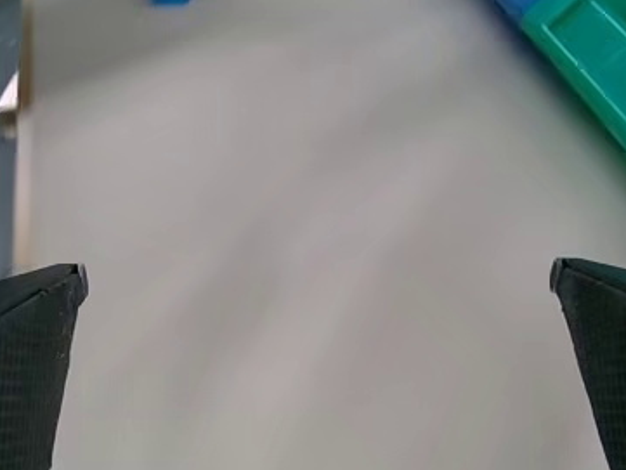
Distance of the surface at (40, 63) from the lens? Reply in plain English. Relative to the camera, the surface at (40, 63) sits at a depth of 30.2 cm.
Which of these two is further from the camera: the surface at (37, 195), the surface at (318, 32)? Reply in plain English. Comparing the surface at (37, 195) with the surface at (318, 32), the object at greater depth is the surface at (318, 32).
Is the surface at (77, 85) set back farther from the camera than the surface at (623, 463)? yes
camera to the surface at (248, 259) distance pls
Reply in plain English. The depth of the surface at (248, 259) is 22.6 cm.
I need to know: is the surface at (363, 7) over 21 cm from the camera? yes
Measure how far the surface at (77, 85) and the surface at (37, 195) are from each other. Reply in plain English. As the crow flies, the surface at (77, 85) to the surface at (37, 195) is 7.0 cm.
